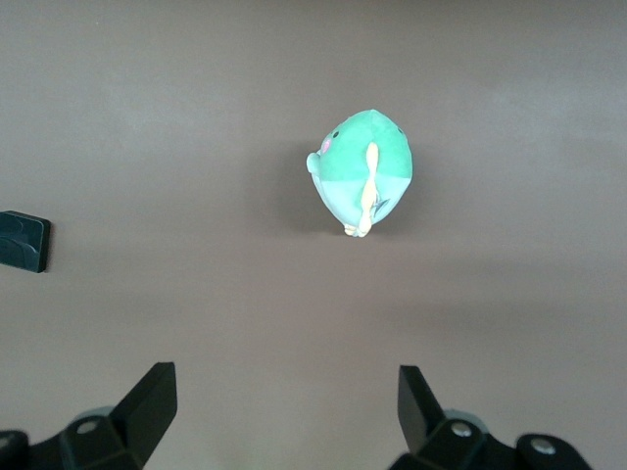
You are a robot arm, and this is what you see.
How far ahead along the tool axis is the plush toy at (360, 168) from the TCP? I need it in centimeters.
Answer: 23.5 centimeters
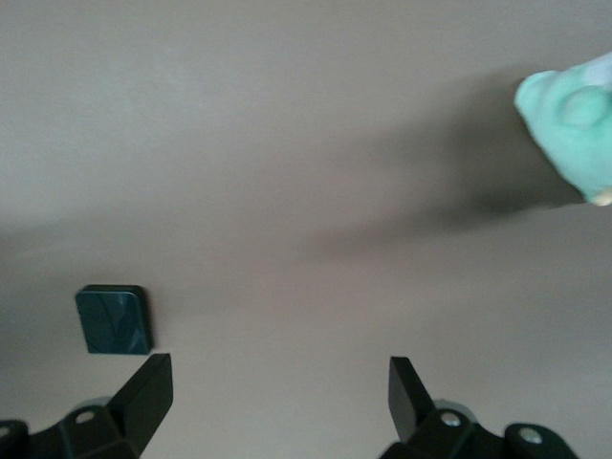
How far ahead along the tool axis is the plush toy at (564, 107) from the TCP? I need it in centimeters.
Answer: 10.5 centimeters
